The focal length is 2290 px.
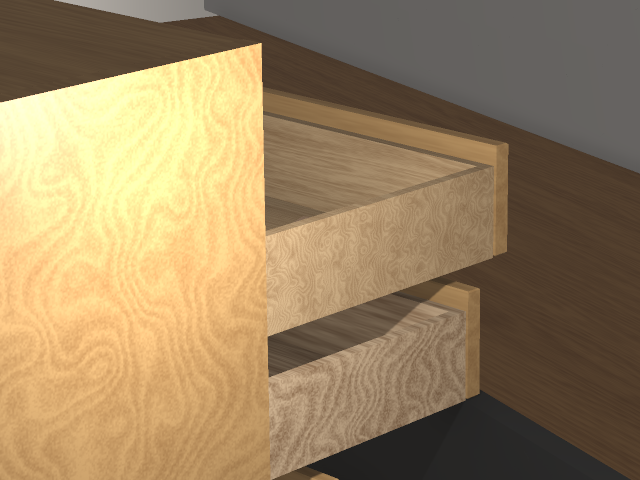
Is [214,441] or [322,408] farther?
[322,408]

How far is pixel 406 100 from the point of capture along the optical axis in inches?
224.87

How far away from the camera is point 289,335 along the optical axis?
1.65m

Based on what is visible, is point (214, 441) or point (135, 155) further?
point (214, 441)

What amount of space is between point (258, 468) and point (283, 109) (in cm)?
35.8

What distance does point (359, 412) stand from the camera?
1472 mm

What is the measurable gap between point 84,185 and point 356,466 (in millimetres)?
538

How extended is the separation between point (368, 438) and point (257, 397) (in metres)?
0.14

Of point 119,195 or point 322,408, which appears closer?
point 119,195

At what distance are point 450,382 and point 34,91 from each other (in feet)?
1.45

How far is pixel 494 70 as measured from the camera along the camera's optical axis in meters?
5.49

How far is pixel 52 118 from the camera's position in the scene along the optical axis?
1.21 m

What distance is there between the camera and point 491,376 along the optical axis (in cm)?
388.3

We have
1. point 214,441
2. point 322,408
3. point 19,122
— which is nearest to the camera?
point 19,122

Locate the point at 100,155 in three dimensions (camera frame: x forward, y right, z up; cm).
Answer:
(123.7, -11.8, 4.6)

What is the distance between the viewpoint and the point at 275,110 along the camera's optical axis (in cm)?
165.7

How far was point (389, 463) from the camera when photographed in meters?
1.66

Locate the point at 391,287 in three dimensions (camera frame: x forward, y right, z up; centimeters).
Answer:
(146.9, 4.6, -3.0)

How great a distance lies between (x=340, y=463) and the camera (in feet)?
5.68

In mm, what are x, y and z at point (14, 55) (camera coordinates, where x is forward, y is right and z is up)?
(1286, -171, 103)

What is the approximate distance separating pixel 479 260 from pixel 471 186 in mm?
54

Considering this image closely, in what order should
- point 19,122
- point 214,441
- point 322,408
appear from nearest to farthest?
point 19,122 → point 214,441 → point 322,408

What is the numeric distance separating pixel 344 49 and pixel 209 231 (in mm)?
4823
